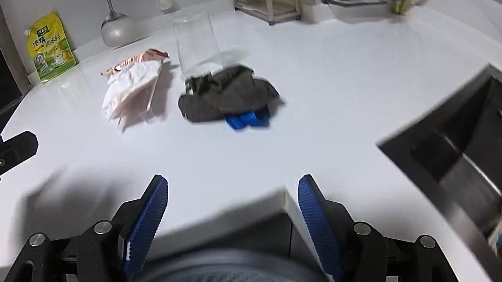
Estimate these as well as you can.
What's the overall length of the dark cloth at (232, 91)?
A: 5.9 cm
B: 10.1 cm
B
